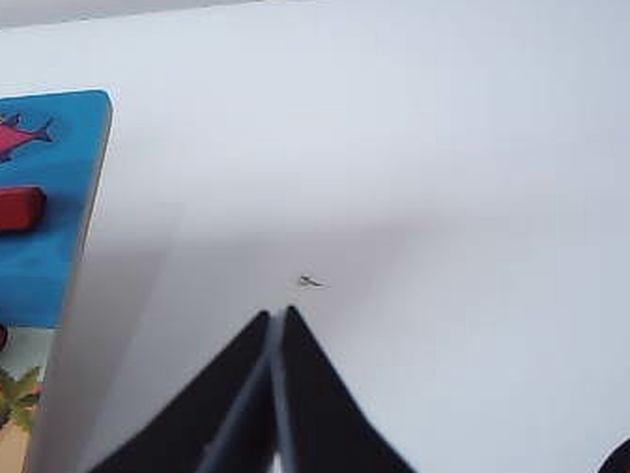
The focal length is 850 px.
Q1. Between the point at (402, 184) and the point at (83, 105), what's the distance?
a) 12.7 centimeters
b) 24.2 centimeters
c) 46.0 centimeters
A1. a

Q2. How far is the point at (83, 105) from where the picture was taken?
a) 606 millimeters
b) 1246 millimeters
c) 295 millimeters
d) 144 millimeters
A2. c

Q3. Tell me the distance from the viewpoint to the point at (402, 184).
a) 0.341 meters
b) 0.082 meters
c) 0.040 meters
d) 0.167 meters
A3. a

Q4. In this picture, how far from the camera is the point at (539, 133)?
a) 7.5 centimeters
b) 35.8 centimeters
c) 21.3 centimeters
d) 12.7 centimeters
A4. b

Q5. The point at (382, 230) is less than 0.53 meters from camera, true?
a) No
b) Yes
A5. b

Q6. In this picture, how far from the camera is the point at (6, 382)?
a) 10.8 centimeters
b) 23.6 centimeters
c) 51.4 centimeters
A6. b

